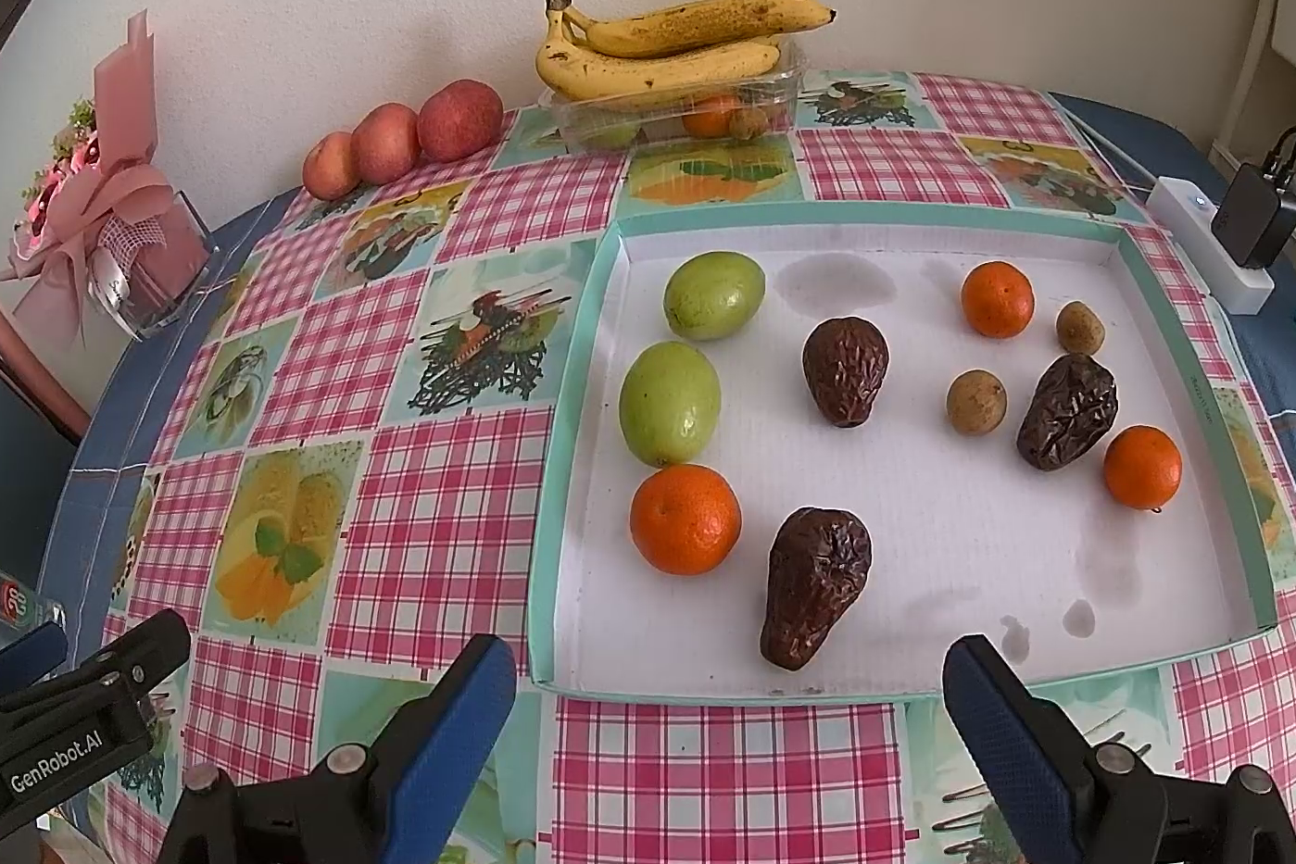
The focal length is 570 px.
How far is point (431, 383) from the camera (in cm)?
26.7
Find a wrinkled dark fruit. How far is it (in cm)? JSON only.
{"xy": [823, 548], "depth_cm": 17.3}
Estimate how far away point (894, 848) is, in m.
0.153
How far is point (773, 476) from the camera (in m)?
0.218
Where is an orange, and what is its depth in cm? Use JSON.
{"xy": [684, 510], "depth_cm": 18.3}
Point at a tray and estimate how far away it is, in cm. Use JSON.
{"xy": [983, 544], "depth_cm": 19.7}
